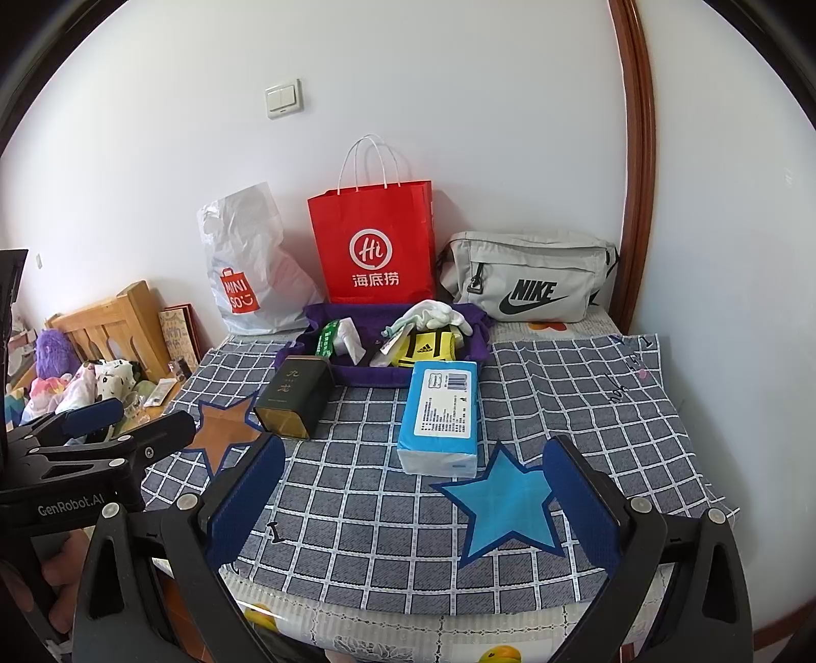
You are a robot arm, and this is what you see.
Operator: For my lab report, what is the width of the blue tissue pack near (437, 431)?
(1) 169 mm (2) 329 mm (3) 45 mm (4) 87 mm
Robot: (4) 87 mm
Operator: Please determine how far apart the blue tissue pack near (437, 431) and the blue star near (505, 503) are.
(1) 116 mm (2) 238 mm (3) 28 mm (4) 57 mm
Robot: (1) 116 mm
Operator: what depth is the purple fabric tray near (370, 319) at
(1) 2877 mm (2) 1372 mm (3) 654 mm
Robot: (3) 654 mm
